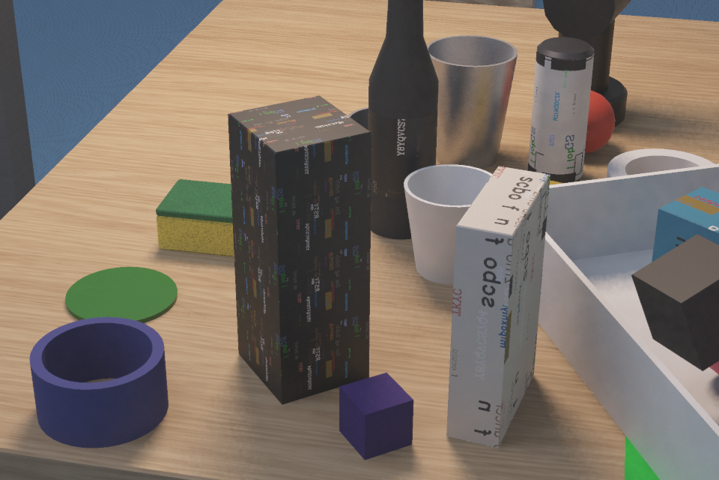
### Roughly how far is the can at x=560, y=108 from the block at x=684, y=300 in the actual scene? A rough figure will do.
about 40 centimetres

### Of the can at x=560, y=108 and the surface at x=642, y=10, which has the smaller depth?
the can at x=560, y=108

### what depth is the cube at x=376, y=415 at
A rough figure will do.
about 86 centimetres

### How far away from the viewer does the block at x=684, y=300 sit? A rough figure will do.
about 84 centimetres

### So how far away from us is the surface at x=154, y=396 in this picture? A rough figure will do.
about 90 centimetres

